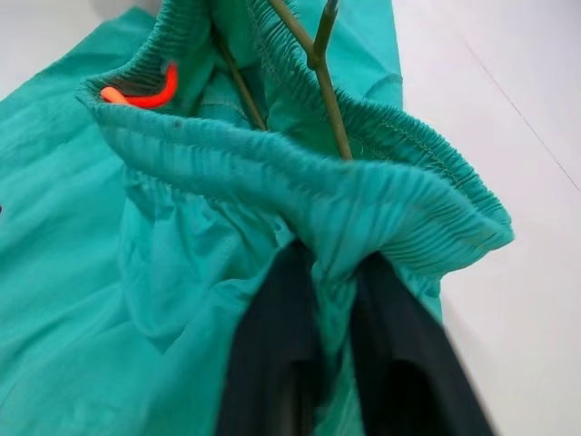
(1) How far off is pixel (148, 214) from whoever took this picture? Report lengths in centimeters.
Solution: 11.9 cm or so.
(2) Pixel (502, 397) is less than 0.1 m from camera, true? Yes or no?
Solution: no
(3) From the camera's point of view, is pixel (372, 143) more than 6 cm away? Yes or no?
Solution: yes
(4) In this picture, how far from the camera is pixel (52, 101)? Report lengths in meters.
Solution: Its depth is about 0.165 m.
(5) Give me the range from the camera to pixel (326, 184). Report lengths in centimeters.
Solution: Approximately 6.7 cm.
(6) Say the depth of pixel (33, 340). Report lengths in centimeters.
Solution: About 12.0 cm from the camera.
